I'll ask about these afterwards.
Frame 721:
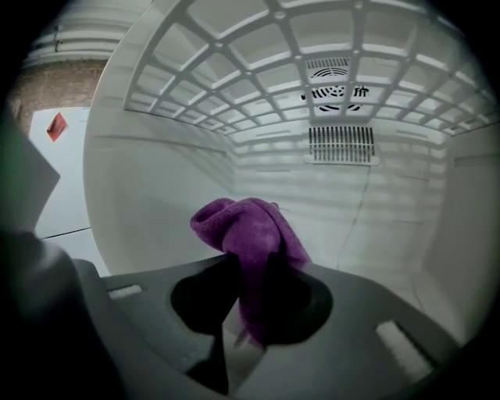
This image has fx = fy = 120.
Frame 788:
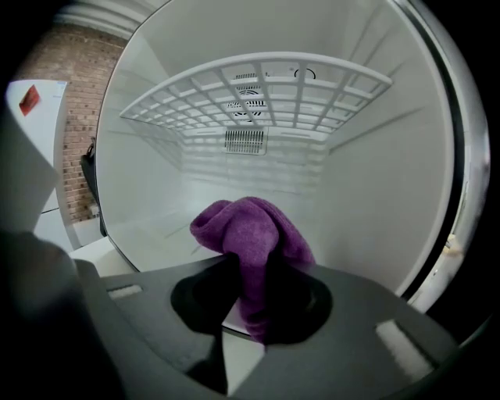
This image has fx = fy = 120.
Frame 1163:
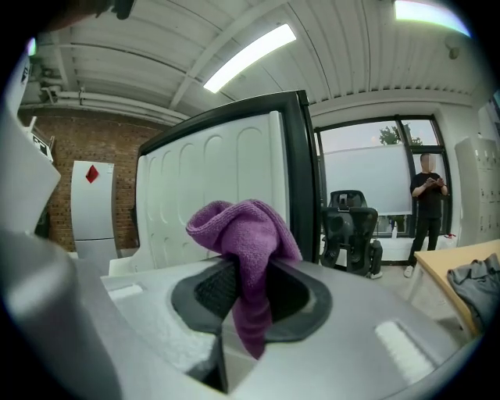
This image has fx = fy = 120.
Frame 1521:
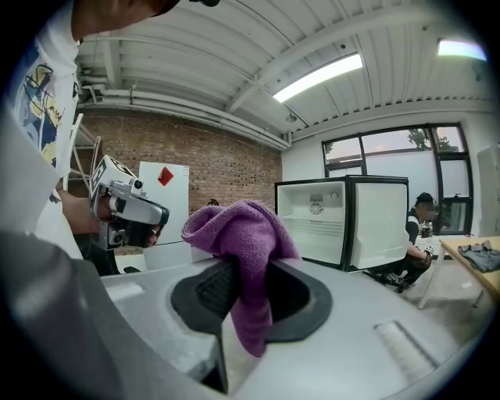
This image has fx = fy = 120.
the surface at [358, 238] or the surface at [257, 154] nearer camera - The surface at [358, 238]
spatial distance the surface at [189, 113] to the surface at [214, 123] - 18.2 in
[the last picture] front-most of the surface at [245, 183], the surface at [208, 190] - The surface at [208, 190]
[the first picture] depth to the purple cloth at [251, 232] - 3.5 in
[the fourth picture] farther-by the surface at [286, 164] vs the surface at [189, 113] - 65.0 in
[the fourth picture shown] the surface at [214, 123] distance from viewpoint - 68.5 in
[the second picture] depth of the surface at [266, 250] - 3.4 in
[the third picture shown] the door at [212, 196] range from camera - 6.8 in
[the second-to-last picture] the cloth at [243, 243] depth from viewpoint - 3.2 in
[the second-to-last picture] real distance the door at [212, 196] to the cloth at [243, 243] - 4.5 in
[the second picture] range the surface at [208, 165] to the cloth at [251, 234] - 9.4 in
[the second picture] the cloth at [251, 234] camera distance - 3.4 in
